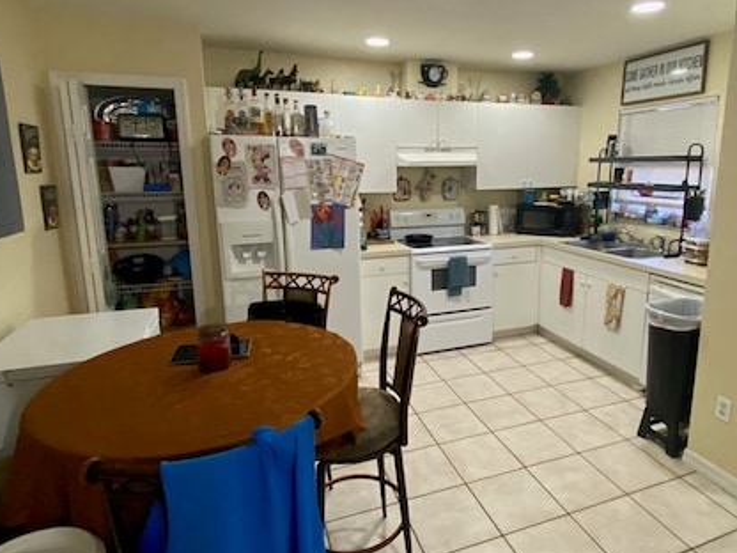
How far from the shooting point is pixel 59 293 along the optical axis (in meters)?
3.08

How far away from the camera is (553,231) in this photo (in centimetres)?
419

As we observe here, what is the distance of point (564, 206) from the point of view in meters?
4.15

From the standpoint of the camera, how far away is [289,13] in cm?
274

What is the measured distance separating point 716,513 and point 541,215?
2722 millimetres

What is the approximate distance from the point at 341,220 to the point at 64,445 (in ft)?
7.22

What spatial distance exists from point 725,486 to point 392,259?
2.47m

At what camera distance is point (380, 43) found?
3.34 metres

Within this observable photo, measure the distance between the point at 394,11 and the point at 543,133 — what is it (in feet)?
6.90

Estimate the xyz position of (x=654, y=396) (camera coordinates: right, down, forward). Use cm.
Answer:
(161, 67, 253)

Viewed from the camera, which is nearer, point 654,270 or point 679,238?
point 654,270

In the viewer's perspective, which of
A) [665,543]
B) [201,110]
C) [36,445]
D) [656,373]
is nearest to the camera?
[36,445]

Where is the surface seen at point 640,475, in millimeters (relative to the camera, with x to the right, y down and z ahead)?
(1397, 1012, 2336)

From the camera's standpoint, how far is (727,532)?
195 cm

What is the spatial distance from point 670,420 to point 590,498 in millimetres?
666

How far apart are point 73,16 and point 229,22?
0.85 meters

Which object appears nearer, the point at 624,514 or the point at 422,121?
the point at 624,514

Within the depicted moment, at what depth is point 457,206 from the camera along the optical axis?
174 inches

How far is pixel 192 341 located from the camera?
207 cm

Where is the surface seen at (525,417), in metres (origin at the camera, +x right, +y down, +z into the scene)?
(1.00, 0.87, 2.94)

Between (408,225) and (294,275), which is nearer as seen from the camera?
(294,275)

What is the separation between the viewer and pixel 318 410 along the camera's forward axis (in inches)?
55.1

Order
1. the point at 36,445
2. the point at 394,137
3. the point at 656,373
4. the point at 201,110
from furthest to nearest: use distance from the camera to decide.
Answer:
the point at 394,137
the point at 201,110
the point at 656,373
the point at 36,445
